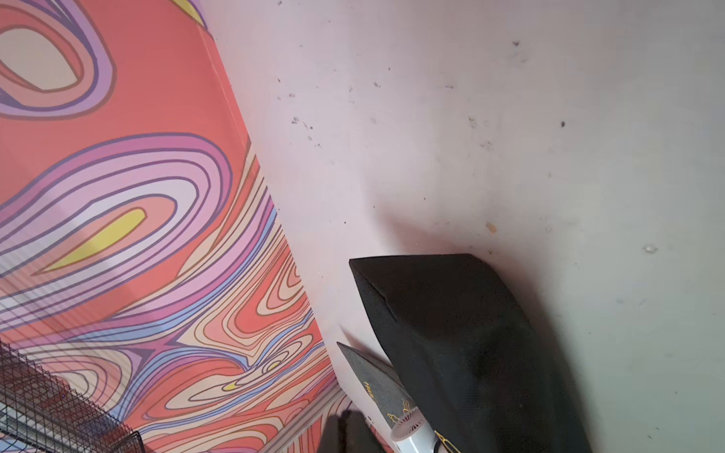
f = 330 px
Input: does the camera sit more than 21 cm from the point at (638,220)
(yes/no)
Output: no
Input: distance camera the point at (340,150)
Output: approximately 30.9 cm
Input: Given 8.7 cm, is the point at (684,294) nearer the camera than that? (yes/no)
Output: no
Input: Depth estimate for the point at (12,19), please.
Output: approximately 31.7 cm
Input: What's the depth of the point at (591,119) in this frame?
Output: approximately 14.5 cm
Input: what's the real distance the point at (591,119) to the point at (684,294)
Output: approximately 8.3 cm
